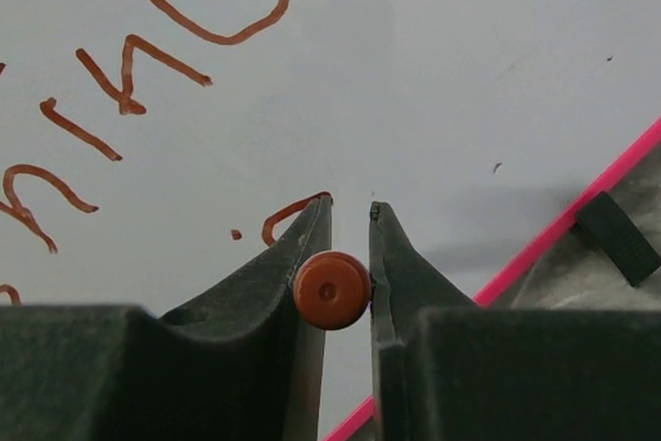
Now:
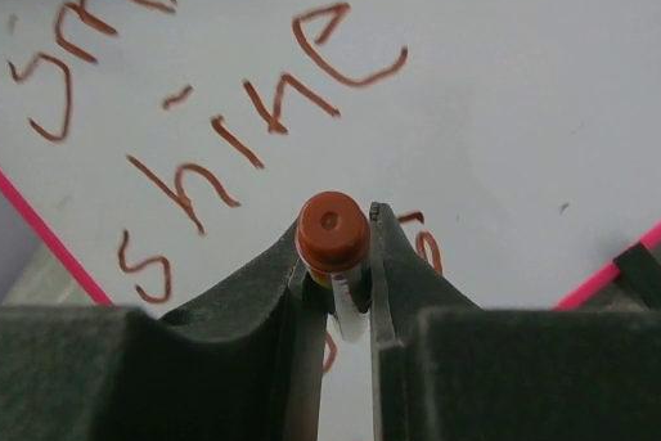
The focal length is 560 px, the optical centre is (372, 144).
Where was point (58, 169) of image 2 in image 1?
out of view
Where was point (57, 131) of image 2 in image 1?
out of view
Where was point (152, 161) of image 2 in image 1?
out of view
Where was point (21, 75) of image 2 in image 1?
out of view
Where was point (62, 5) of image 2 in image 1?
out of view
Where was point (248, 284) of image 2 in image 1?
on the gripper
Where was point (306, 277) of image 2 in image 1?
on the gripper
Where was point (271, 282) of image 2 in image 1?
on the gripper
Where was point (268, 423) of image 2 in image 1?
on the gripper
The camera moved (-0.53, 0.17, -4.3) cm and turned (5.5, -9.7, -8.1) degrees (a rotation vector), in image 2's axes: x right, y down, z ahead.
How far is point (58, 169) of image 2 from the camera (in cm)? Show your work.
Match in image 1: out of view, so can't triangulate
Estimated depth ≈ 25.1 cm
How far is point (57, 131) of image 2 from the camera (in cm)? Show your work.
Match in image 1: out of view, so can't triangulate
Estimated depth ≈ 25.1 cm
